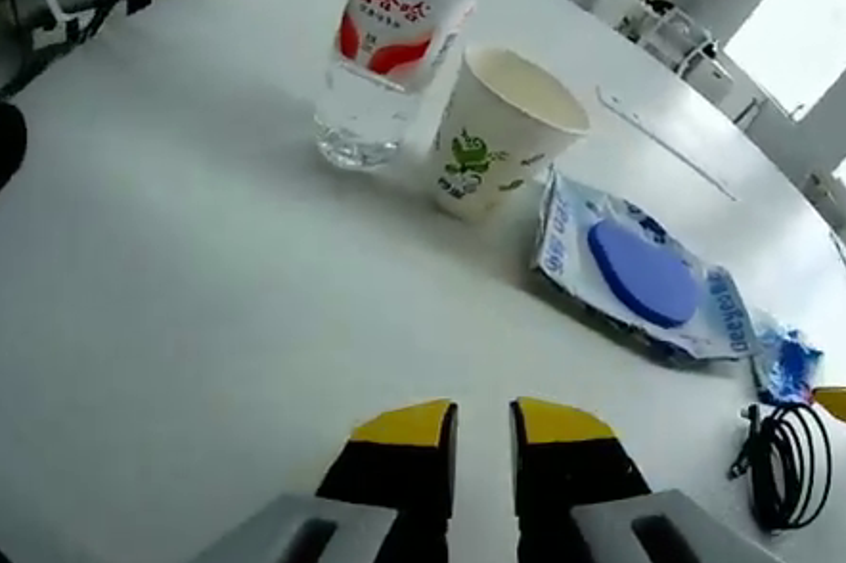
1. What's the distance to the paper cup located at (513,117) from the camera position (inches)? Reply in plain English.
From the viewpoint of this photo, the paper cup located at (513,117) is 6.9 in away.
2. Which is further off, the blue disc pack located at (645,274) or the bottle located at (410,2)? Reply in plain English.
Of the blue disc pack located at (645,274) and the bottle located at (410,2), the more distant from the viewpoint is the blue disc pack.
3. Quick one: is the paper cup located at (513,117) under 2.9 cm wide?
No
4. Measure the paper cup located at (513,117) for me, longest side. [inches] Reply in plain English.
The true length of the paper cup located at (513,117), not its pixel size, is 3.6 in.
